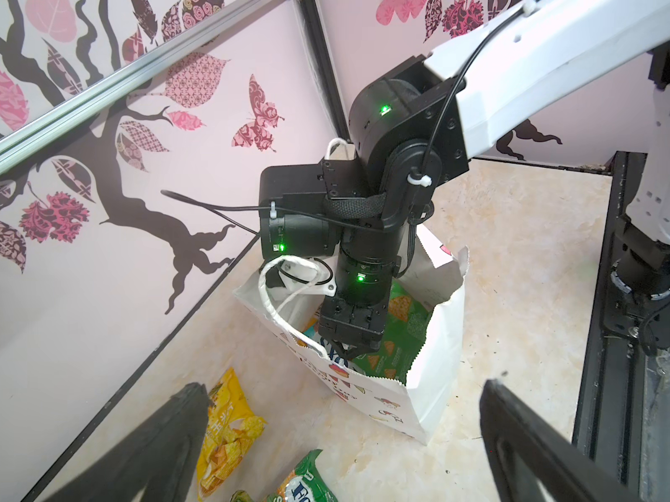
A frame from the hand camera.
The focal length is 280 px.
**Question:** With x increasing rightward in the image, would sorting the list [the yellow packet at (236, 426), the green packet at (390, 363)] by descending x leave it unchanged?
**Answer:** No.

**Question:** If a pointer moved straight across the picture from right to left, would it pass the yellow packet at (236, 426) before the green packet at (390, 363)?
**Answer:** No.

